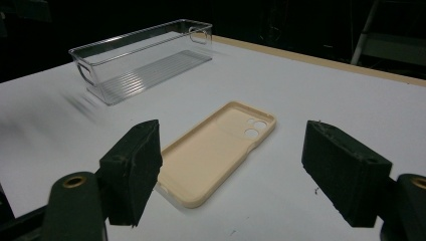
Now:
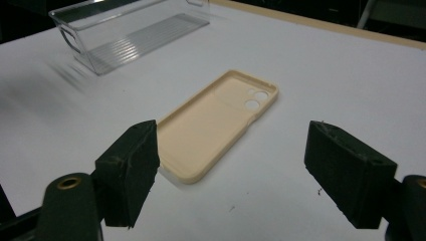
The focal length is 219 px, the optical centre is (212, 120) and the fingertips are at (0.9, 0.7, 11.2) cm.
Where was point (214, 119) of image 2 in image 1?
[216, 147]
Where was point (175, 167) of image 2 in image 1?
[178, 191]
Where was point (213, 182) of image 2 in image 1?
[215, 206]
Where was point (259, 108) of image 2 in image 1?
[258, 137]
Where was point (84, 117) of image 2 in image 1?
[93, 142]
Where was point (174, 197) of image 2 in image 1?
[177, 220]
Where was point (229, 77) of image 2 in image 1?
[230, 108]
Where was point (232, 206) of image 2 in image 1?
[233, 230]
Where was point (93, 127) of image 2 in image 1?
[102, 152]
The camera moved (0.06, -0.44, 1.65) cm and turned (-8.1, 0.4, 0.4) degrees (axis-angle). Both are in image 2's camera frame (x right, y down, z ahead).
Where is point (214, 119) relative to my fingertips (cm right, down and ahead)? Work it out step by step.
Same point in image 1: (216, 147)
Lens distortion: small
With the camera's turn undone = (216, 147) rotated by (8.1, -0.4, -0.4) degrees = (215, 116)
Parallax in y = 116 - 119 = -3 px, too small to triangulate
Depth ≈ 25.0 cm
Right of the camera = (x - centre x) * depth / focal length = (214 - 212) * 25.0 / 219 = 0.2 cm
Down from the camera = (y - centre y) * depth / focal length = (119 - 120) * 25.0 / 219 = -0.1 cm
Offset = (right, down, depth) - fingertips = (0.2, -0.1, 25.0) - (0.9, 0.7, 11.2) = (-0.7, -0.8, 13.8) cm
Would closing now pinch that exact spot? no
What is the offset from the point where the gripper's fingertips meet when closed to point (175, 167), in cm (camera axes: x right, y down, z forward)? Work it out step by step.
Same point in image 1: (178, 191)
Lens distortion: small
With the camera's turn undone = (178, 191) rotated by (8.1, -0.4, -0.4) degrees = (178, 158)
Parallax in y = 158 - 167 = -9 px, too small to triangulate
Depth ≈ 20.7 cm
Right of the camera = (x - centre x) * depth / focal length = (175 - 212) * 20.7 / 219 = -3.5 cm
Down from the camera = (y - centre y) * depth / focal length = (167 - 120) * 20.7 / 219 = 4.4 cm
Offset = (right, down, depth) - fingertips = (-3.5, 4.4, 20.7) - (0.9, 0.7, 11.2) = (-4.4, 3.7, 9.5) cm
Would closing now pinch that exact spot? no
